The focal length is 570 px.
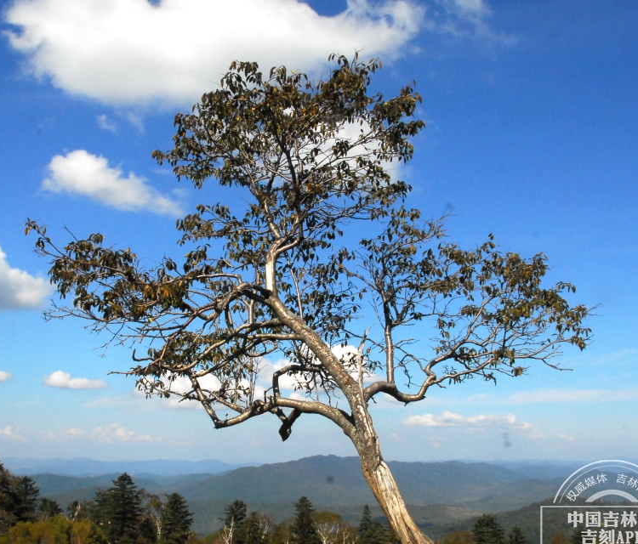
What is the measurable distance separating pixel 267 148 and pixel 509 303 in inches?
231

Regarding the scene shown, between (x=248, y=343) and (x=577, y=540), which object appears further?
(x=577, y=540)

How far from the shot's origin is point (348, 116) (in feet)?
37.7

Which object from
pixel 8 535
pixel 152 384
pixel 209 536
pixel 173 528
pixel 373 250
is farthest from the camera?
pixel 209 536

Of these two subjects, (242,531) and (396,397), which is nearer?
(396,397)

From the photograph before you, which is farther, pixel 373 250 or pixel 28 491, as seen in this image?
pixel 28 491

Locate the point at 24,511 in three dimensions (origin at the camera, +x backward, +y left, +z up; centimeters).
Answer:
(-5652, 2938, -2385)

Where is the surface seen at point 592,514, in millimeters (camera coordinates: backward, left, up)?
(-13735, -6631, -5886)

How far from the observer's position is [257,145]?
11306 mm

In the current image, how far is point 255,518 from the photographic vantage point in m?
60.5

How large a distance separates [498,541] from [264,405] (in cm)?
5945

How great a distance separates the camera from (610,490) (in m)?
10.9

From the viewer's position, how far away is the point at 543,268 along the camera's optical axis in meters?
11.7

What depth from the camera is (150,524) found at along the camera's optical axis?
197 feet

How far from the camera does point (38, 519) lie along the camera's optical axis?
57642 millimetres

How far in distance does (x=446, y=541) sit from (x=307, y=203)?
72.3 metres

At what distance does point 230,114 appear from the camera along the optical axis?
11.1 metres

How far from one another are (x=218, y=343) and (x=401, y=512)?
4.10m

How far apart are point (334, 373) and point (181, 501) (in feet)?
184

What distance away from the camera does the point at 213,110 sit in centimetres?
1134

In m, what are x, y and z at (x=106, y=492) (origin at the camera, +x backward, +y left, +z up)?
(-62.29, 23.32, -24.23)

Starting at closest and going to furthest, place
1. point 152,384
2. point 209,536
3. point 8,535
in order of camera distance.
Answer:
point 152,384 → point 8,535 → point 209,536

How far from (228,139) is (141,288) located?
3.44 m
